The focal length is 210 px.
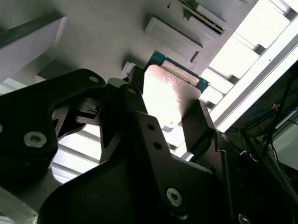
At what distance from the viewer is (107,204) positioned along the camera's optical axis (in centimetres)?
6.3

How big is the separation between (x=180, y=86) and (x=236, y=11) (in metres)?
0.098

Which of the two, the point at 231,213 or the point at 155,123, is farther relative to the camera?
the point at 155,123

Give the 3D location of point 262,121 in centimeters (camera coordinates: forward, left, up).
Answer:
(117.4, -63.9, -5.3)

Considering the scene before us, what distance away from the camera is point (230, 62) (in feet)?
0.725

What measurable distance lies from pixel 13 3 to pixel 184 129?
0.188 m

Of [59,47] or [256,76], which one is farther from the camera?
[256,76]

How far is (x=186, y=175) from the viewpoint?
0.271 ft

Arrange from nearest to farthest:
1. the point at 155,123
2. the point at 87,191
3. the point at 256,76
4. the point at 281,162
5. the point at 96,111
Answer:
the point at 87,191 → the point at 155,123 → the point at 96,111 → the point at 256,76 → the point at 281,162

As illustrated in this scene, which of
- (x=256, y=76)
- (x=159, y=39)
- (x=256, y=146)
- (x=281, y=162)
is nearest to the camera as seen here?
(x=159, y=39)

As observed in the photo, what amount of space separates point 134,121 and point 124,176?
0.081 ft

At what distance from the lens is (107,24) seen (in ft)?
0.644

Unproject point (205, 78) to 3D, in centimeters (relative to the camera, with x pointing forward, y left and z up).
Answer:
(23.2, -6.3, 3.7)

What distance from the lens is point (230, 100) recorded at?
0.815 ft

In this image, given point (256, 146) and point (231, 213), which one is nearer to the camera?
point (231, 213)

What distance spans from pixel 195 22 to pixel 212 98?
0.331 ft

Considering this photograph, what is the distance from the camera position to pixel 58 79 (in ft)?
0.324

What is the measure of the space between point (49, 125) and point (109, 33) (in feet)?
0.489

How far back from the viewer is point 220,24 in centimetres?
17.6

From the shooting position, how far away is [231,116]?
260 mm

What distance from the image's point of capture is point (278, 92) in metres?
1.162

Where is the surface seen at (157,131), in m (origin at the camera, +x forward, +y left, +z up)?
(0.090, -0.004, -0.008)

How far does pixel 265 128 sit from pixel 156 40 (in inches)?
47.67
